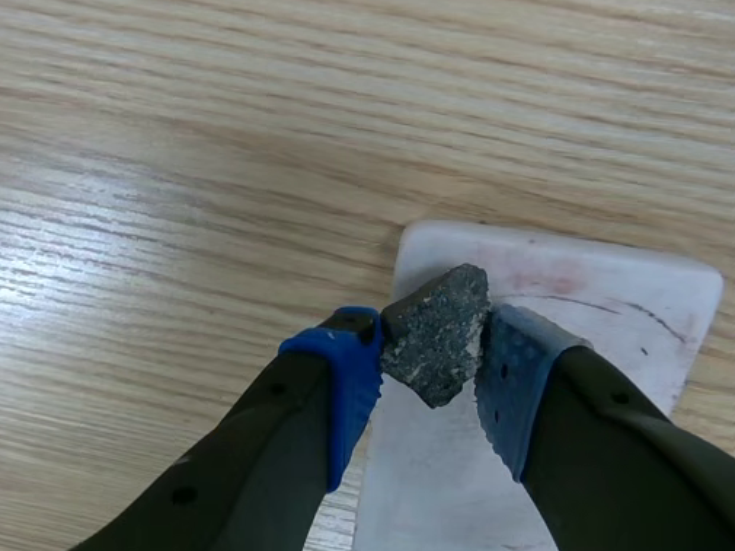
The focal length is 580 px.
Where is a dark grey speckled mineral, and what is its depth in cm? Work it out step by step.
Pixel: (434, 335)
Edge pixels: (381, 321), (479, 342)
Apparent span = sqrt((479 - 381)^2 + (342 - 321)^2) = 100 px
Actual span: about 2.2 cm
Distance from the camera = focal length * actual span / apparent span = 580 * 2.2 / 100 = 12.8 cm
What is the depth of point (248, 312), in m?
0.14
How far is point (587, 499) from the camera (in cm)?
9.8
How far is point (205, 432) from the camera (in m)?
0.16
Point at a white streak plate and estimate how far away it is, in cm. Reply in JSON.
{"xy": [594, 314], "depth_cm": 11.9}
